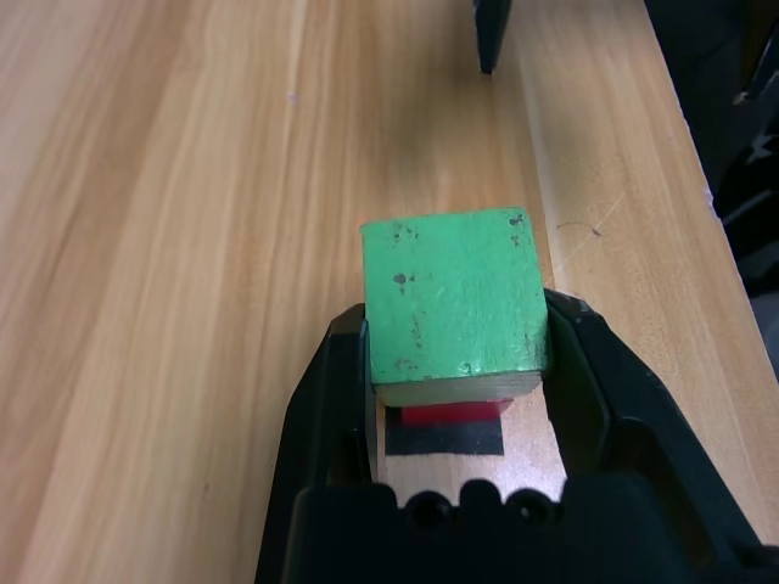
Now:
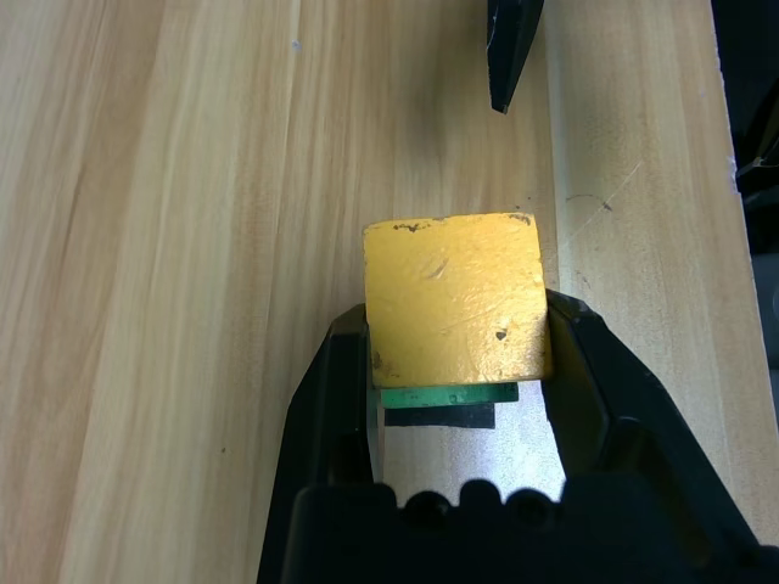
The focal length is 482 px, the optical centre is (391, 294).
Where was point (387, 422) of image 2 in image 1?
[388, 451]
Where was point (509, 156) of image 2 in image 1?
[498, 190]
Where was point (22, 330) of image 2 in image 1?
out of view
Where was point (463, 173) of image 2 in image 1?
[455, 205]
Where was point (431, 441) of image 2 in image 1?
[436, 469]
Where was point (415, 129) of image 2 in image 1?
[407, 168]
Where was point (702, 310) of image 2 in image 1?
[702, 327]
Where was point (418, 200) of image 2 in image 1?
hidden
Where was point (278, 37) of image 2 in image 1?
[276, 91]
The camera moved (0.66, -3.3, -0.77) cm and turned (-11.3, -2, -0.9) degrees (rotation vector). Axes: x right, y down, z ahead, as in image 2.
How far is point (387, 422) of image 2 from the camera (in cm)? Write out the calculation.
Match in image 1: (388, 451)
Lens distortion: small
With the camera's turn undone = (388, 451) rotated by (11.3, 2, 0.9) degrees = (403, 351)
Shift in y = 351 - 422 = -71 px
Pixels from centre = 351 - 294 = 57 px
Depth = (focal length · move down - pixels from centre · move ahead) / shift = (482 · (-3.3) - 57 · (-0.77)) / (-71) = (-1590.6 - (-43.89)) / (-71) = -1546.71 / (-71) = 21.8 cm
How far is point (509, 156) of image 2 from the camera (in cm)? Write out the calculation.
Match in image 1: (498, 190)
Lens distortion: small
With the camera's turn undone = (498, 190) rotated by (11.3, 2, 0.9) degrees = (526, 85)
Shift in y = 85 - 156 = -71 px
Pixels from centre = 85 - 294 = -209 px
Depth = (focal length · move down - pixels from centre · move ahead) / shift = (482 · (-3.3) - (-209) · (-0.77)) / (-71) = (-1590.6 - 160.93) / (-71) = -1751.53 / (-71) = 24.7 cm
